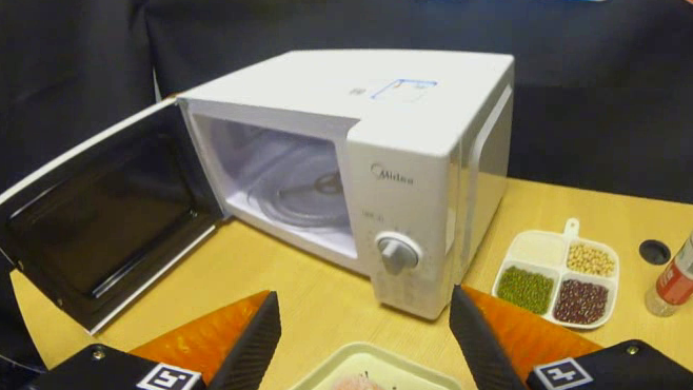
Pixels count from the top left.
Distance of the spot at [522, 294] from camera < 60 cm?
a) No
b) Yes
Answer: b
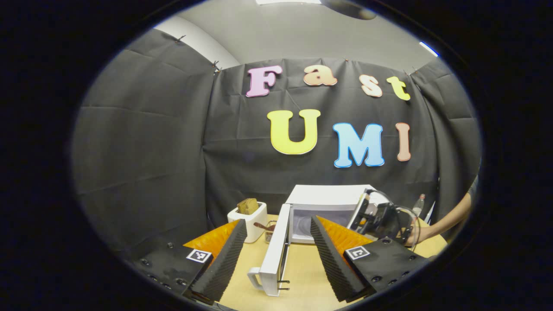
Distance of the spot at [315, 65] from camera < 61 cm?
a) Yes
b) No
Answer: b
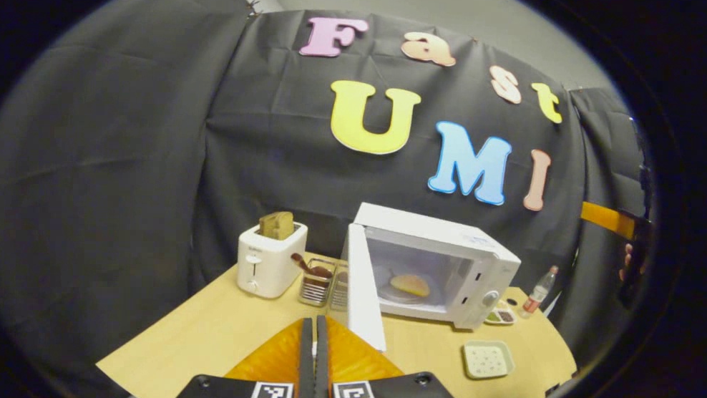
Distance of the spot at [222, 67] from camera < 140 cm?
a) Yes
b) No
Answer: a
